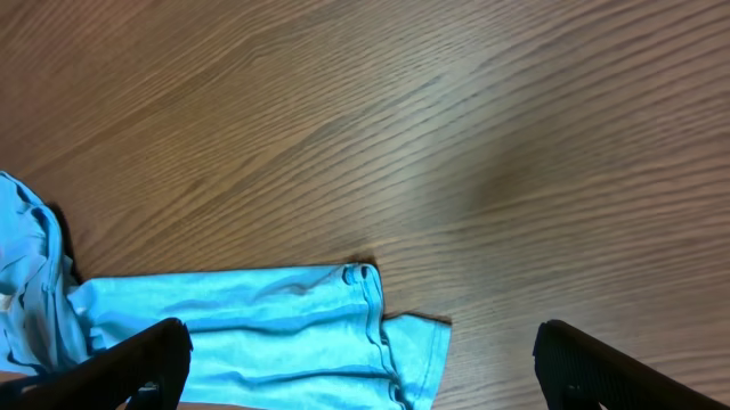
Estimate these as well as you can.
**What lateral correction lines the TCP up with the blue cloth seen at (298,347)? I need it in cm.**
left 6.8

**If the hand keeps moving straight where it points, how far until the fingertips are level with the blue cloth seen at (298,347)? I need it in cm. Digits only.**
21.8

